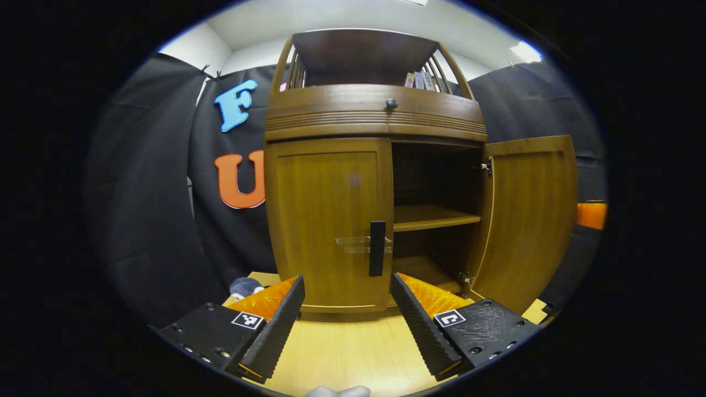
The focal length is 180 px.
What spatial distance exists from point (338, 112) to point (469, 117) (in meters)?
0.32

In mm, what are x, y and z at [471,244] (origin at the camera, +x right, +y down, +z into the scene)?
(346, 139, 406)

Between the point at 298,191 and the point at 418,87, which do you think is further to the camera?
the point at 418,87

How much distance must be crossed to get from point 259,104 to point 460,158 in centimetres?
90.3

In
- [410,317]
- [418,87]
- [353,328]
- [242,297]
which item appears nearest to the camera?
[410,317]

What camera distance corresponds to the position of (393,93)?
31.3 cm

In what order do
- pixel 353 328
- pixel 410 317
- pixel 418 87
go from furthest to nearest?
pixel 418 87 → pixel 353 328 → pixel 410 317

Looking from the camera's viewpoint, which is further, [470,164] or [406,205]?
[406,205]

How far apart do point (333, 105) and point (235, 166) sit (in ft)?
2.04

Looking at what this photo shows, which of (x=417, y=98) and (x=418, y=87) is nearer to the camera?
(x=417, y=98)

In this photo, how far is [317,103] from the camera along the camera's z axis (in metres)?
0.31

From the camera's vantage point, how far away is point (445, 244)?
1.859 feet

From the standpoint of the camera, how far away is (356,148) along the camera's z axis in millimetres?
326

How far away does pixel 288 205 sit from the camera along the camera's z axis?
339mm

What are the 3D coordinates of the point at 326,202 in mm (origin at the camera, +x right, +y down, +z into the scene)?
(-47, 1, 341)

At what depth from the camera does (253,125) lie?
0.67 metres

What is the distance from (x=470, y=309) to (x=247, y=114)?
0.99 m

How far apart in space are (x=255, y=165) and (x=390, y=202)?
649 mm

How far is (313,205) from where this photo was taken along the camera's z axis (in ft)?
1.12

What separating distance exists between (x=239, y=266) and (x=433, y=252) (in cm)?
94.8

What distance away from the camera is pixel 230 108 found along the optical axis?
2.051ft

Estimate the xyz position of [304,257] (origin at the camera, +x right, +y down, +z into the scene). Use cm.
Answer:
(-10.2, 14.0, 36.1)

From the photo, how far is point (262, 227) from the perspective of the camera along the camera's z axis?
0.74 meters
